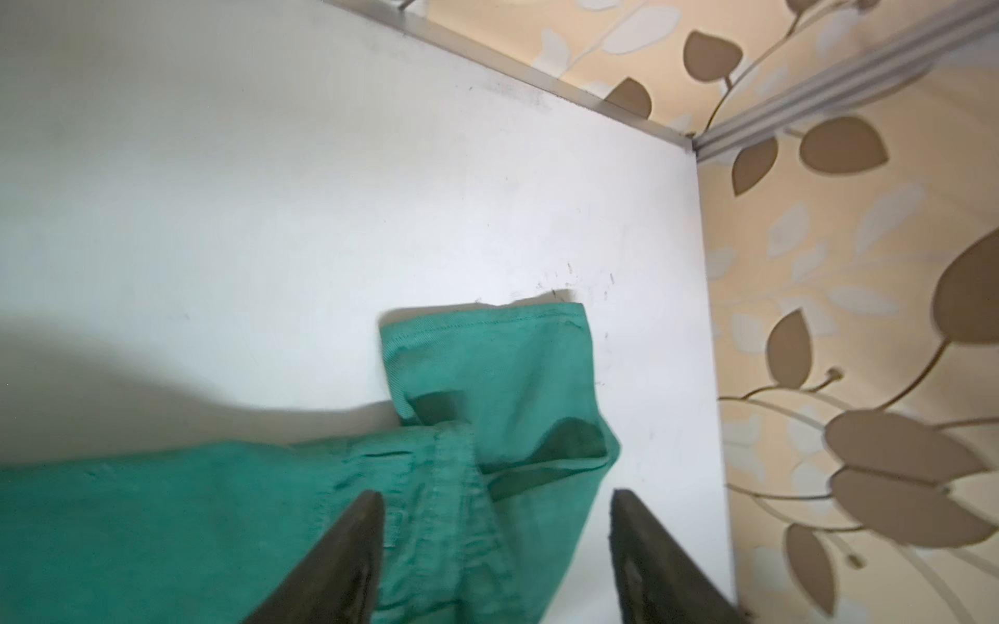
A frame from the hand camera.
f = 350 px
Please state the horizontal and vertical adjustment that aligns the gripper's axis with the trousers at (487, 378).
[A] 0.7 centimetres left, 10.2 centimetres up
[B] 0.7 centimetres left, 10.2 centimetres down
B
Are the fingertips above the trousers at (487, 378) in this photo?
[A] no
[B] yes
A
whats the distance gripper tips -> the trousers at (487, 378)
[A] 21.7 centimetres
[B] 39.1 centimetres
A
